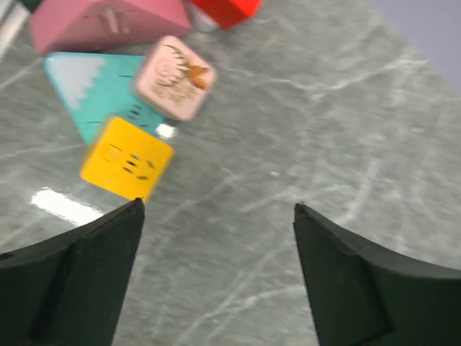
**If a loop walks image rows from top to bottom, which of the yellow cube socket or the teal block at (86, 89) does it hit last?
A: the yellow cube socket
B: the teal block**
A

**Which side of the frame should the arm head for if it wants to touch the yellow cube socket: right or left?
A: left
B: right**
A

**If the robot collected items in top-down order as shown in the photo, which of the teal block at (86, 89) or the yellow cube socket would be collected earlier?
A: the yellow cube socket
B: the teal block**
B

